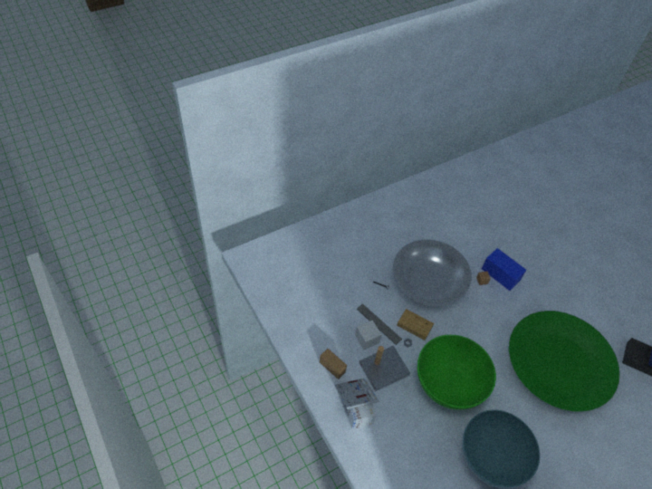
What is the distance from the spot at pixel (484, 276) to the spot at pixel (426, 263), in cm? 13.0
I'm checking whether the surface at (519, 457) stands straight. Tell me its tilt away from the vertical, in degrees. 54
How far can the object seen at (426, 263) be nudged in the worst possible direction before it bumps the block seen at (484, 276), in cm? 3.1
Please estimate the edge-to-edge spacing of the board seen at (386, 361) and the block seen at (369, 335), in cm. 2.0
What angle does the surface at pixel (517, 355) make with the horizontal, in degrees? 25
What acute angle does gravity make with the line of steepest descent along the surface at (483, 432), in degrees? 55
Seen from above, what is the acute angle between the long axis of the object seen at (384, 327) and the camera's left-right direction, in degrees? 46
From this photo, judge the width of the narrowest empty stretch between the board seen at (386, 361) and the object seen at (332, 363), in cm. 3.4
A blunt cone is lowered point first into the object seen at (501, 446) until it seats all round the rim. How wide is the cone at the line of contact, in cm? 13.4
